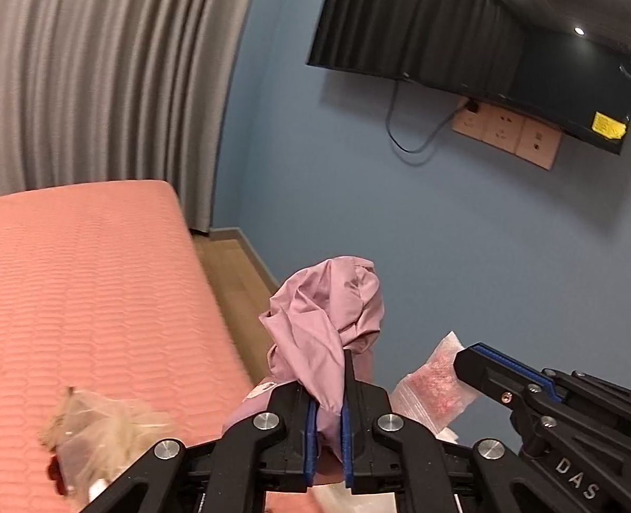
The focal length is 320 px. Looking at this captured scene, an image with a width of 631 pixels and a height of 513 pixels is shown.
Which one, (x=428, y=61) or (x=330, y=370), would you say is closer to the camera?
(x=330, y=370)

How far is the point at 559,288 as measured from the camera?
1.553 feet

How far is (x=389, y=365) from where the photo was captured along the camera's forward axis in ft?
2.916

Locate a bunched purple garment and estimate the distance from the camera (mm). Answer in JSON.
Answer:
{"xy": [325, 322], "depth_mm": 120}

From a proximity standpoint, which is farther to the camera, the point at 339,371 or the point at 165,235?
the point at 165,235

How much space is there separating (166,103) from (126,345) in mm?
1248

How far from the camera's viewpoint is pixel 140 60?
1.100 metres

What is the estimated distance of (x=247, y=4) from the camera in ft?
3.919

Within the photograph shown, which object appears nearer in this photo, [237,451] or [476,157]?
[237,451]

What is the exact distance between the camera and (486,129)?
567 mm

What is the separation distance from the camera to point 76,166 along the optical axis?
1.189 m

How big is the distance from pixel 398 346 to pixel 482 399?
0.941 feet

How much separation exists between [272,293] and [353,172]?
0.734 meters

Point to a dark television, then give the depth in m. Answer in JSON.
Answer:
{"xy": [478, 32], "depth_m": 0.458}

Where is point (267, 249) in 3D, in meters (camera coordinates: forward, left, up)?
(1.516, 0.224, 0.036)

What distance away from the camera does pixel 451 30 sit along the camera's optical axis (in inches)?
19.85

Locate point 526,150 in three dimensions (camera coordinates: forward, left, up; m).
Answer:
(0.500, -0.398, 0.210)

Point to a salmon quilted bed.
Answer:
(52, 311)

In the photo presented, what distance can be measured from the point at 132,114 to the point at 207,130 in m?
0.408

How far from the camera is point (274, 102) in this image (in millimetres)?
1360
